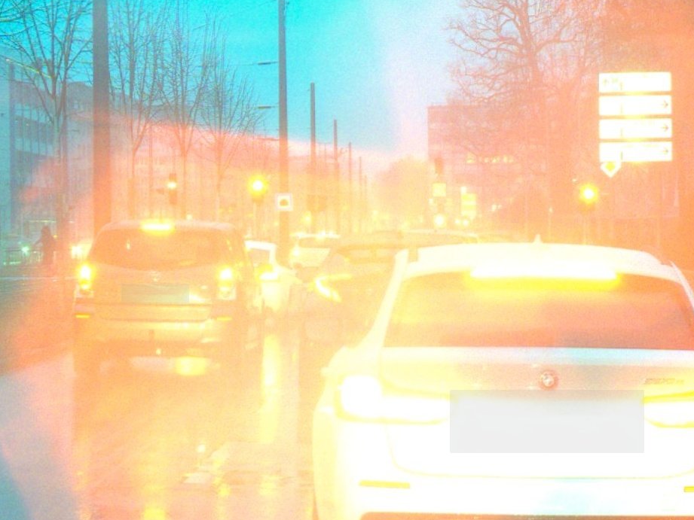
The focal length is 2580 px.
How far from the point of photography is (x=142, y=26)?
169ft

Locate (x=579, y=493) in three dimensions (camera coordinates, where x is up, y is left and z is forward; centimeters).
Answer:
(-87, -88, 969)

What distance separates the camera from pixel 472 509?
31.7 ft

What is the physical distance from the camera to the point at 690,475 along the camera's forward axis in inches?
383

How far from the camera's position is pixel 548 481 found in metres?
9.73

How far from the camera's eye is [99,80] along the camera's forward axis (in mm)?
41497

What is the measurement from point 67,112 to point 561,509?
3240 centimetres

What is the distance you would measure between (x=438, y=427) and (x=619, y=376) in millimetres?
711

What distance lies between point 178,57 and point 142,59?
965mm

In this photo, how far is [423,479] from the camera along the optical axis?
9742 millimetres

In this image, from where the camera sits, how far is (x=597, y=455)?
9703 mm

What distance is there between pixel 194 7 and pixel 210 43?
10119 millimetres

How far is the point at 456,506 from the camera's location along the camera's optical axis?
31.7 ft

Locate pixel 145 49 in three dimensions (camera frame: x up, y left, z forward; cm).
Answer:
(417, 398, 5147)

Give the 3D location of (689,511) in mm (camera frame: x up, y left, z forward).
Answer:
(-941, -1289, 9679)

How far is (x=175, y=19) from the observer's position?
51844 millimetres

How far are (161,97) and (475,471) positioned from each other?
4206 cm

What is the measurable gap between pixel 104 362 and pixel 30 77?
16.3 m
